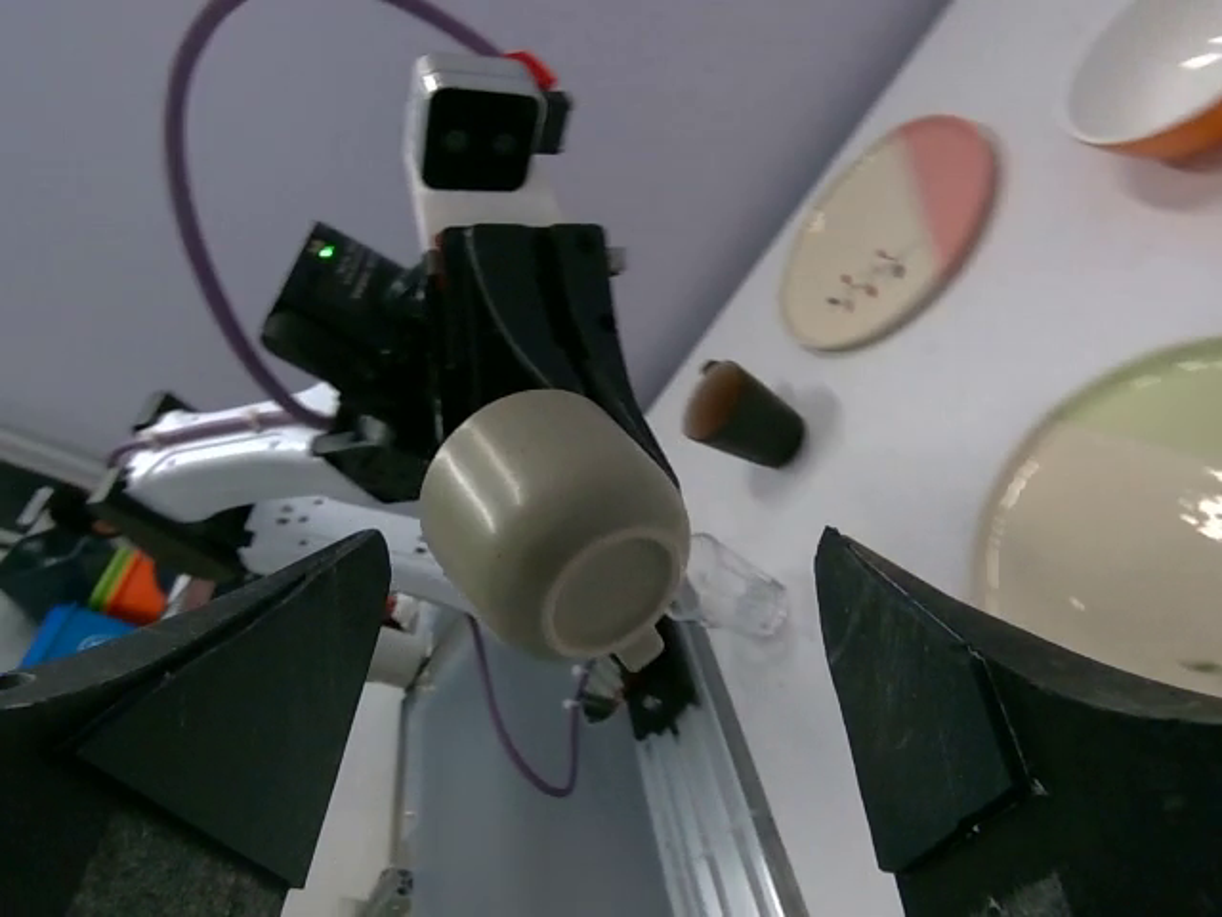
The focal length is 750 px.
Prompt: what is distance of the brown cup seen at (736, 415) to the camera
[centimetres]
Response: approximately 55.6 centimetres

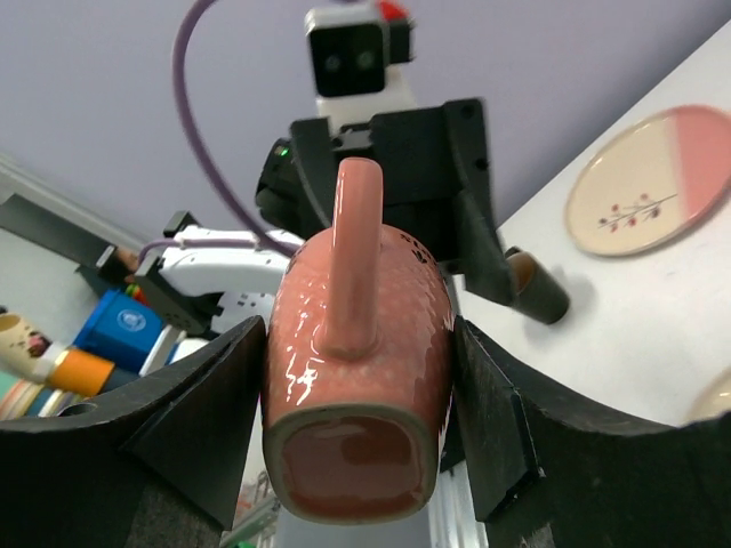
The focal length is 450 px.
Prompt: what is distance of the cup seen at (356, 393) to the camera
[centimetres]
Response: approximately 10.1 centimetres

